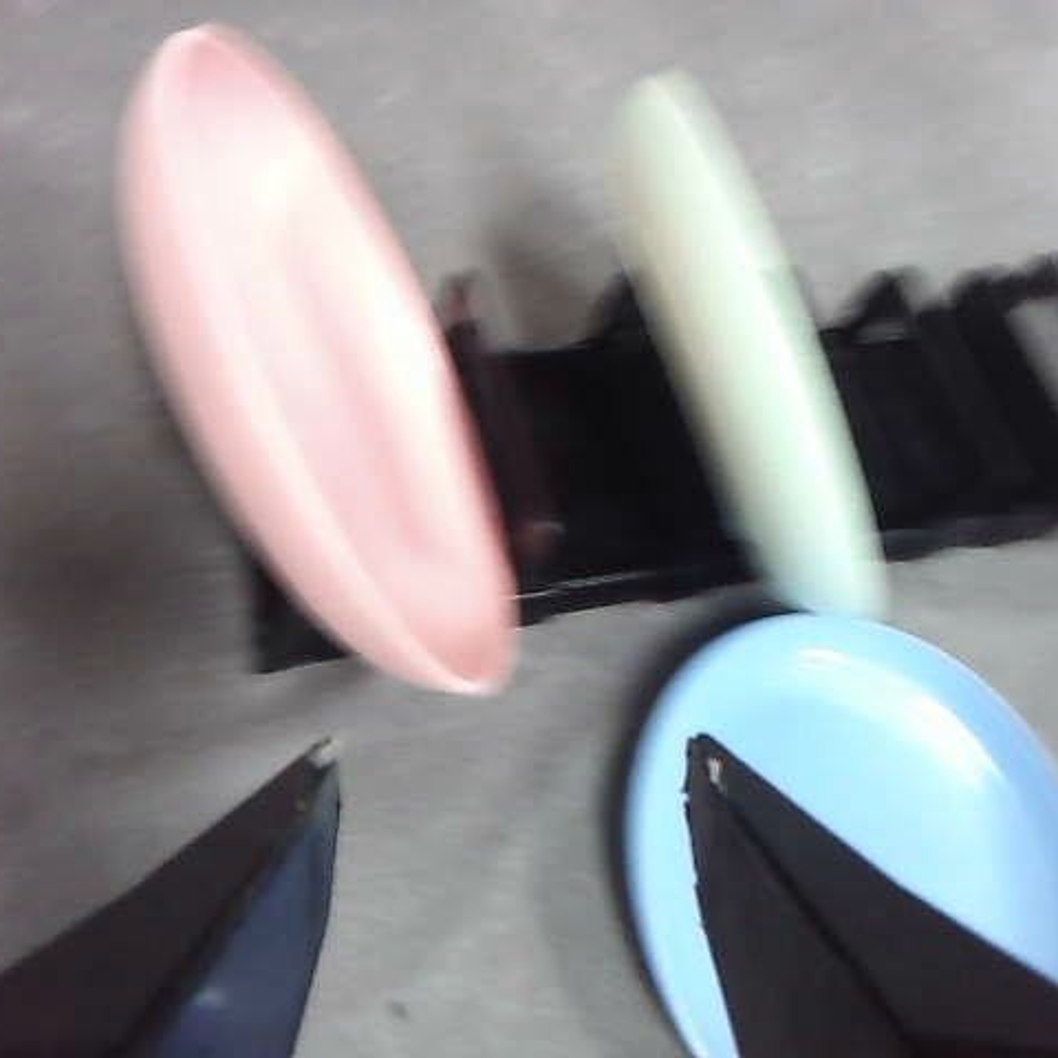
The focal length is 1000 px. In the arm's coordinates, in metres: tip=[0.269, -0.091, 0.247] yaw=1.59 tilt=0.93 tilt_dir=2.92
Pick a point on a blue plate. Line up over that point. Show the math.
Blue plate: at (873, 818)
Spot straight below the gripper: (296, 983)
Gap right in the picture ≈ 0.221 m
Gap up in the picture ≈ 0.067 m
Picture right, in the arm's axes = (cos(yaw), sin(yaw)) = (cos(1.59), sin(1.59)) = (-0.019, 1.000)
Picture up, in the arm's axes = (-sin(yaw), cos(yaw)) = (-1.000, -0.019)
Move = gap right × picture right + gap up × picture up = 0.221 × (-0.019, 1.000) + 0.067 × (-1.000, -0.019) = (-0.071, 0.220) m
New position = tip + move = (0.269, -0.091) + (-0.071, 0.220) = (0.198, 0.129) m
Length of the move = √((-0.071)² + 0.220²) = 0.231 m
Lined up before the move (within 0.02 m)? 0.231 ≥ 0.02, so no
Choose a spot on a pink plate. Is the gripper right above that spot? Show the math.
Pink plate: at (311, 355)
Spot straight below the gripper: (296, 983)
Gap right in the picture ≈ -0.026 m
Gap up in the picture ≈ 0.158 m
Picture right, in the arm's axes = (cos(yaw), sin(yaw)) = (cos(1.59), sin(1.59)) = (-0.019, 1.000)
Picture up, in the arm's axes = (-sin(yaw), cos(yaw)) = (-1.000, -0.019)
Move = gap right × picture right + gap up × picture up = -0.026 × (-0.019, 1.000) + 0.158 × (-1.000, -0.019) = (-0.158, -0.029) m
New position = tip + move = (0.269, -0.091) + (-0.158, -0.029) = (0.111, -0.120) m
Length of the move = √((-0.158)² + (-0.029)²) = 0.161 m
Lined up (within 0.02 m)? 0.161 ≥ 0.02, so no
